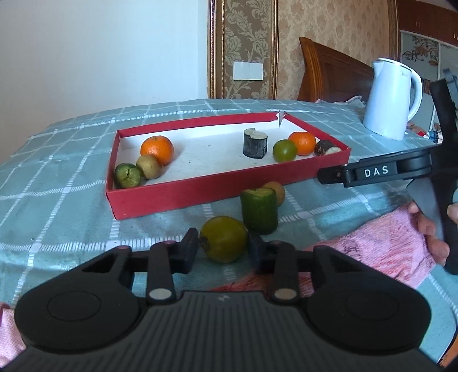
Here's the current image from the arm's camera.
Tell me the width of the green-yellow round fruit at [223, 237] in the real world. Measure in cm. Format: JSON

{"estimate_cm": 3}

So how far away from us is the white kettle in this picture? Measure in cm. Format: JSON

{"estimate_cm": 44}

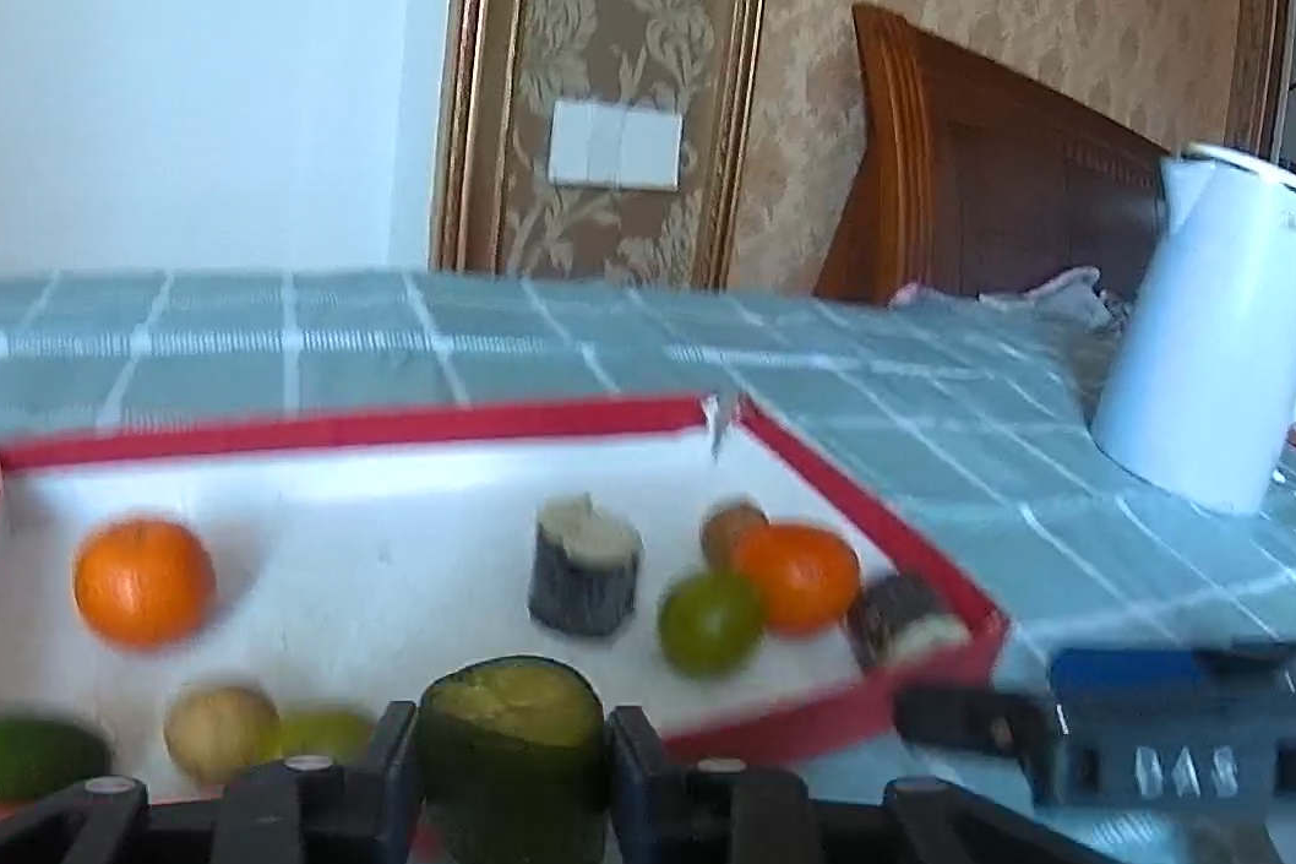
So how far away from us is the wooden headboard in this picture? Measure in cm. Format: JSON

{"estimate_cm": 124}

